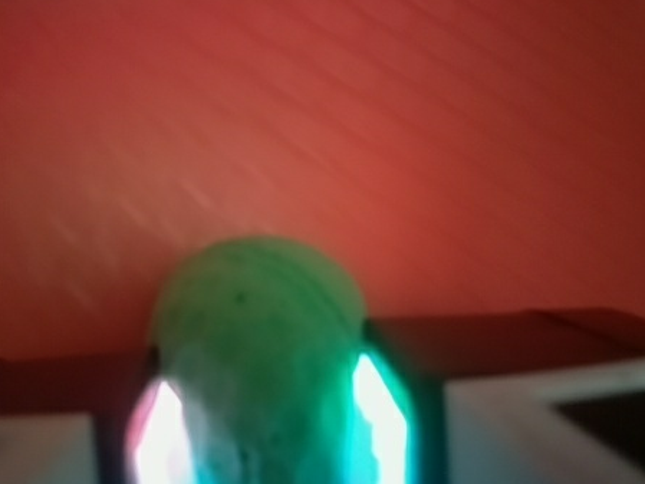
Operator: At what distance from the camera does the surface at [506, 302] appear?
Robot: Roughly 0.110m from the viewpoint.
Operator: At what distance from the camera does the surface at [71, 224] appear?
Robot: Roughly 0.082m from the viewpoint.
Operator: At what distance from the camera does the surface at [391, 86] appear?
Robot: Roughly 0.102m from the viewpoint.
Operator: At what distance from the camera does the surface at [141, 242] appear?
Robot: Roughly 0.085m from the viewpoint.
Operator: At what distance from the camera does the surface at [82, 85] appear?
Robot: Roughly 0.083m from the viewpoint.
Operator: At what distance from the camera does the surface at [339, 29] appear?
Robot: Roughly 0.099m from the viewpoint.
